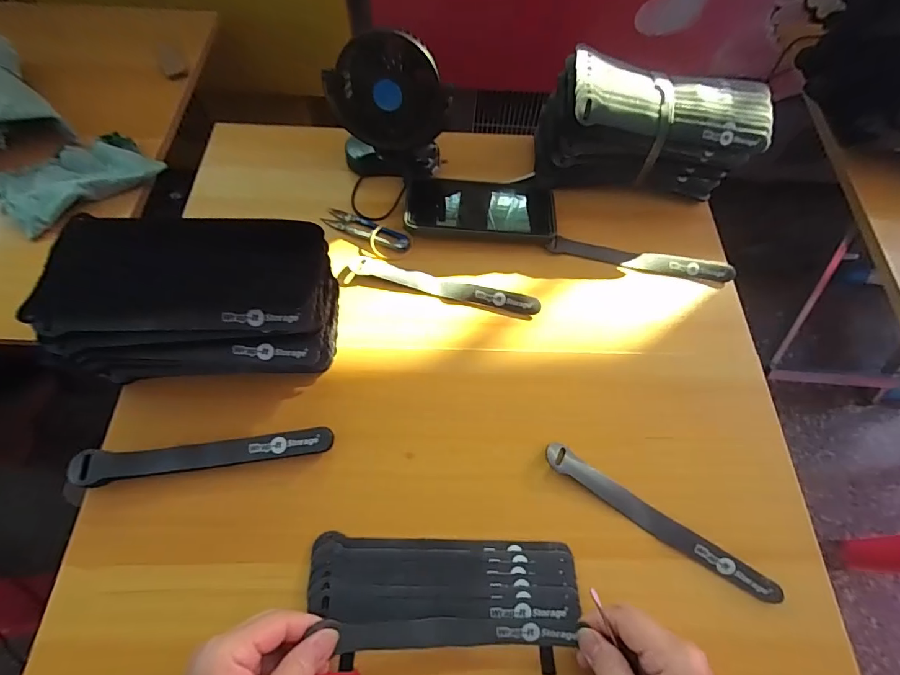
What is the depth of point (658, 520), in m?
0.343
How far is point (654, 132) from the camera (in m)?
0.425
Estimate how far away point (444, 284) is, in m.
0.437
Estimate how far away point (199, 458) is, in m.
0.346
